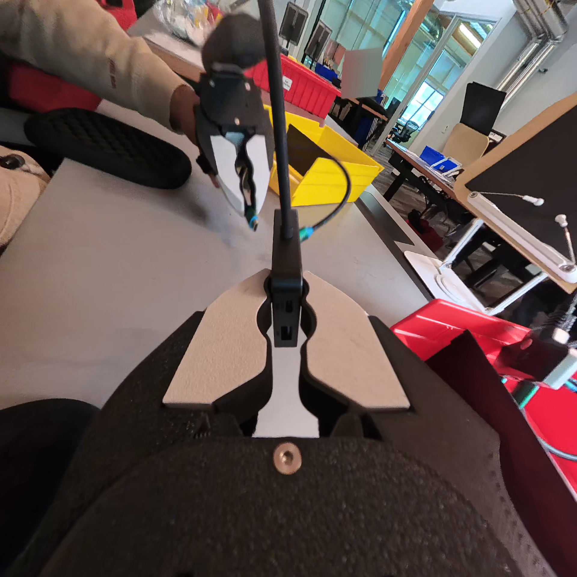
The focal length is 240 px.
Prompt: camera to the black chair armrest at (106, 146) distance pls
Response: 315 millimeters

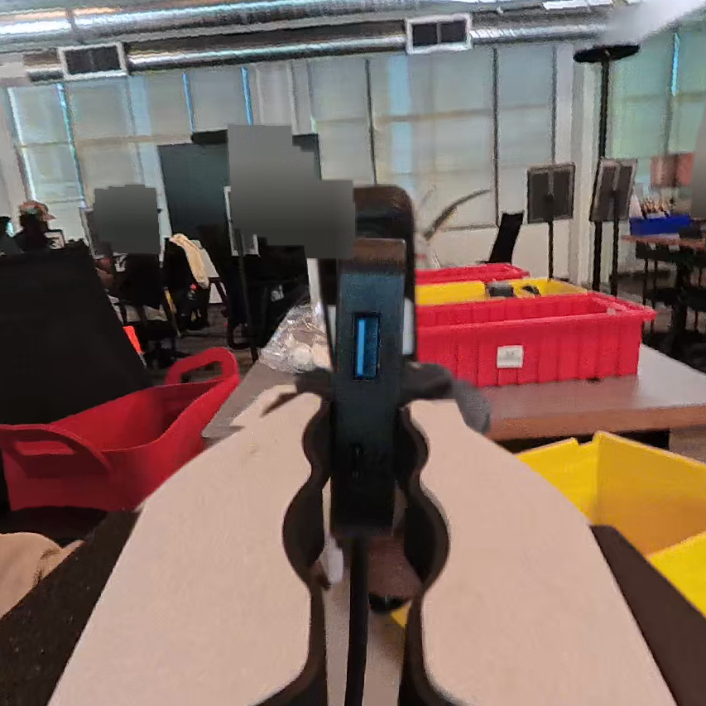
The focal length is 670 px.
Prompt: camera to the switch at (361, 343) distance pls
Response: 122 millimeters

